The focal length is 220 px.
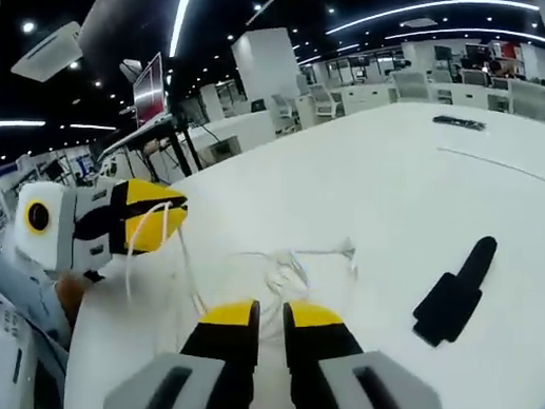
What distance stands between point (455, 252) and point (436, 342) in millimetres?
81

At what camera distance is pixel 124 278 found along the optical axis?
0.749ft

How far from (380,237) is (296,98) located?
12.698ft

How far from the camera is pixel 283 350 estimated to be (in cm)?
11.4

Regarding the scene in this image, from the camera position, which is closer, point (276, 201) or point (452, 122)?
point (276, 201)

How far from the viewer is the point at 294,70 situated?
418.7 centimetres

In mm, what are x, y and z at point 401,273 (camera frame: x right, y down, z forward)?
(92, 49, 133)

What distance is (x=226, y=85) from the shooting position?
16.054 feet

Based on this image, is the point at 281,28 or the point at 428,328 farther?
the point at 281,28

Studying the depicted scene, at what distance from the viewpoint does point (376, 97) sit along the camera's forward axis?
2.149 meters

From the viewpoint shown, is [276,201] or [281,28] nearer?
[276,201]

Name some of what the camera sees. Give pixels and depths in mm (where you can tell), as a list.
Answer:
- white table (524,305)
- wired earphones (288,268): 177 mm
- black Velcro strap (455,290)

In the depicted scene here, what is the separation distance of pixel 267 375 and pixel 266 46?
5166 millimetres

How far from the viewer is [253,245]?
8.65 inches

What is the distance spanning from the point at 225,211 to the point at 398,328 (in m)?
0.262

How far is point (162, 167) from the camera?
5.695 feet

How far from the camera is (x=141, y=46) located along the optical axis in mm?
2800

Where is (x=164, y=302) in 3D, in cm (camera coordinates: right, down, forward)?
(-10.1, 9.2, 17.6)
